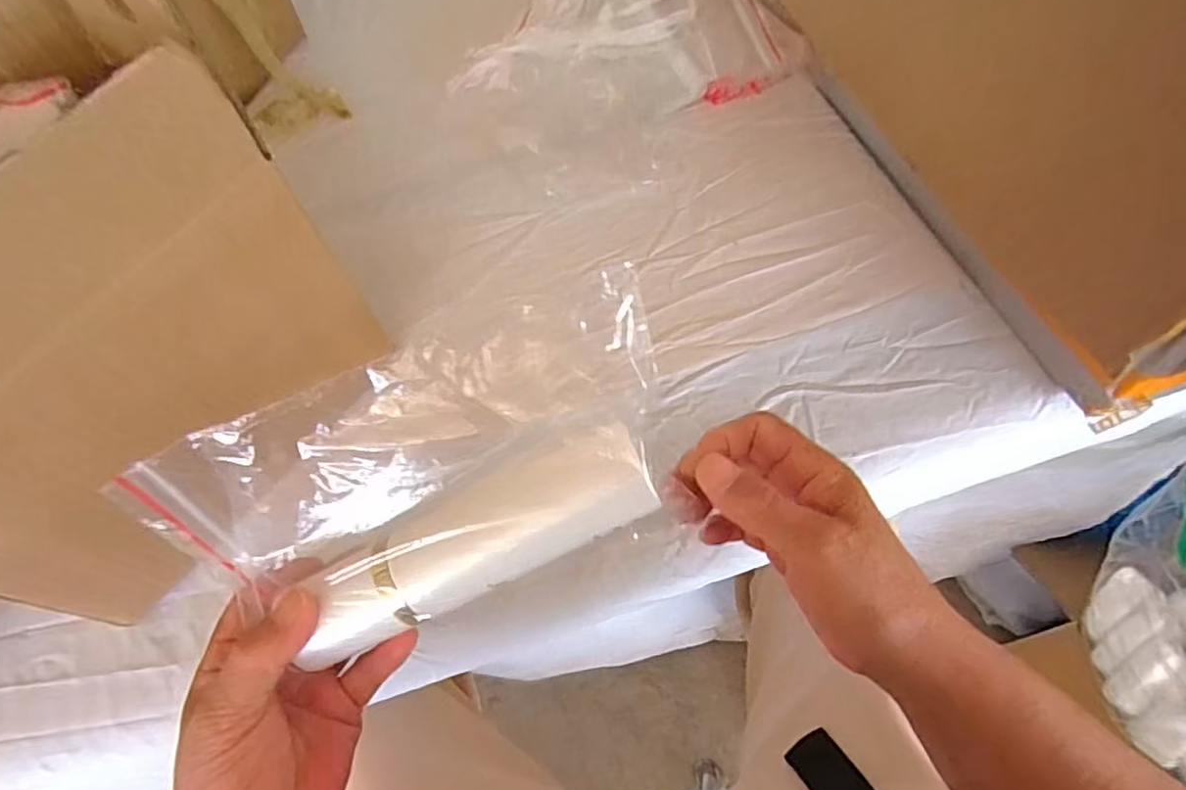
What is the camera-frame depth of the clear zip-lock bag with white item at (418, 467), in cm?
27.2
